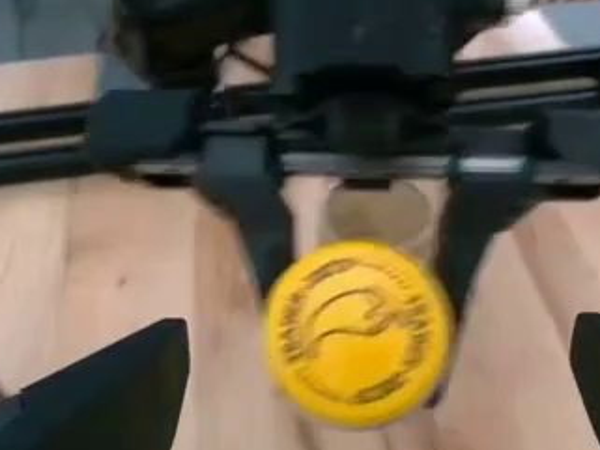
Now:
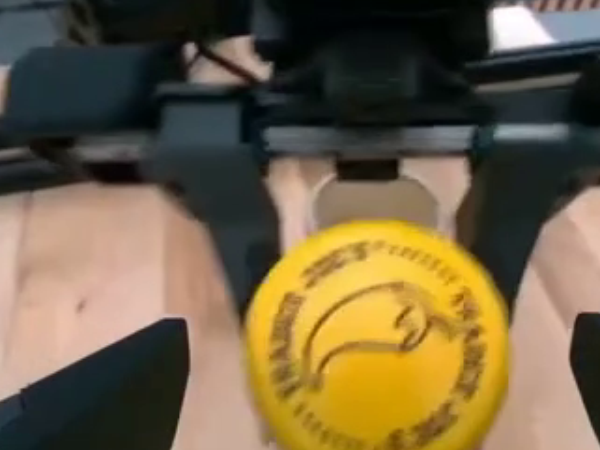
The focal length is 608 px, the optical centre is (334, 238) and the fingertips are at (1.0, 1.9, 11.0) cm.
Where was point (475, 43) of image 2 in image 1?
[446, 100]
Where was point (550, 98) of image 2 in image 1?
[510, 136]
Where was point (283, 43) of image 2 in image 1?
[297, 97]
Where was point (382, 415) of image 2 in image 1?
[353, 377]
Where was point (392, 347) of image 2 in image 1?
[361, 332]
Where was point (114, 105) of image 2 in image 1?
[169, 140]
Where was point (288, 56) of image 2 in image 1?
[302, 105]
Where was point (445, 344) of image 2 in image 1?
[401, 329]
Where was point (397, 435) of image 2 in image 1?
[362, 391]
